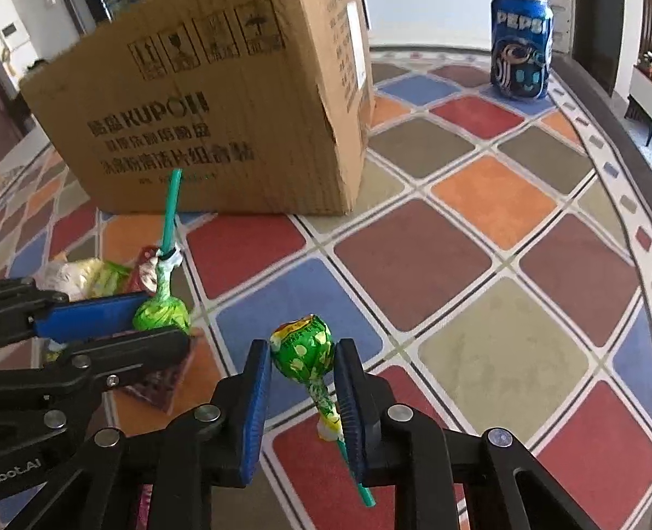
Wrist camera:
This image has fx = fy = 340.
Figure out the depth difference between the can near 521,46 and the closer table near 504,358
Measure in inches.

3.3in

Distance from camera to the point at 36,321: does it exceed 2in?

yes

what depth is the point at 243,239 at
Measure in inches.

8.2in

